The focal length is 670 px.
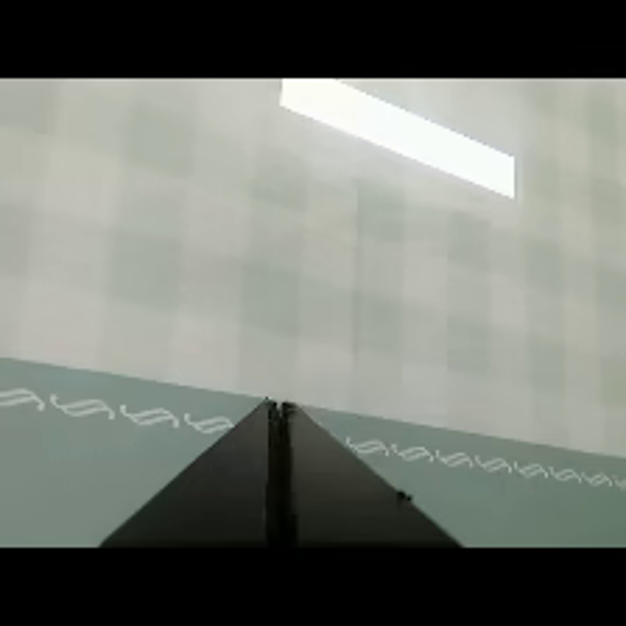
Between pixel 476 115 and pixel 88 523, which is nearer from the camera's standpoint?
pixel 88 523

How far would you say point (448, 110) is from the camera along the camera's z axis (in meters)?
0.503

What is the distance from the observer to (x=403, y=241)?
45.8 cm

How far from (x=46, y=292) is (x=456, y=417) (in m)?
0.270

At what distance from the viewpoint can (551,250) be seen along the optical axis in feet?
1.733

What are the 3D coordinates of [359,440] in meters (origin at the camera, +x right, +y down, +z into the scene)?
(0.041, 0.071, 0.408)

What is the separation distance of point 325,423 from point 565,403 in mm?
210

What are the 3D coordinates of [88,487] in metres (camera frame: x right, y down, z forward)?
(-0.100, 0.080, 0.328)

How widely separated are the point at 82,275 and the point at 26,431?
3.31 inches

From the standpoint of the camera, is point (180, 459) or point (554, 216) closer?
point (180, 459)

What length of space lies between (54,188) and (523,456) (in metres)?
0.350

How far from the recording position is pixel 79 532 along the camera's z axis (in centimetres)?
32.2

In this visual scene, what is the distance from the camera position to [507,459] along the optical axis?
46.1cm

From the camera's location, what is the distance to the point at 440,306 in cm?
46.1

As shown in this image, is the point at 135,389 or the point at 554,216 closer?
the point at 135,389

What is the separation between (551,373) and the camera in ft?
1.641

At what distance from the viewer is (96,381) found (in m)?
0.341

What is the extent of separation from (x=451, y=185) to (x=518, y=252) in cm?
7.5

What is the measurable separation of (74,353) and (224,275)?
0.097 metres

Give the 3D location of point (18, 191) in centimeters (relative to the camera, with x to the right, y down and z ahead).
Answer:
(-14.0, -6.8, 34.2)

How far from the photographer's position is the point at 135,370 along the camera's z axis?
35.2 centimetres
